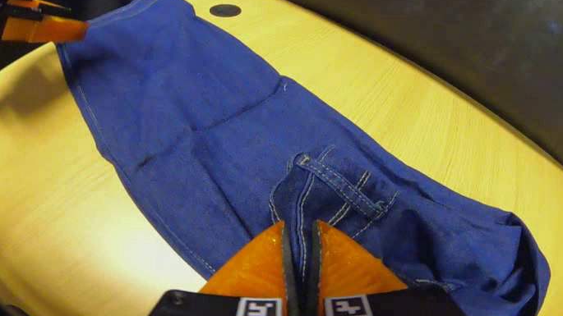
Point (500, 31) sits 19cm from the camera.
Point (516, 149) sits 28cm from the camera.
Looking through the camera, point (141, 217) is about 18cm away.
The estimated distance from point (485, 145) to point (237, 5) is 48cm.
